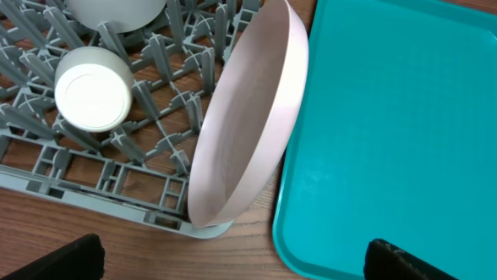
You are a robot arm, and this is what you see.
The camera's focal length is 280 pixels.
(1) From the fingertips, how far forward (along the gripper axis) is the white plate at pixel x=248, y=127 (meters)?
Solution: 0.156
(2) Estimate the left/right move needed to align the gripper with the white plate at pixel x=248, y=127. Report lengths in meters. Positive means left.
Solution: -0.011
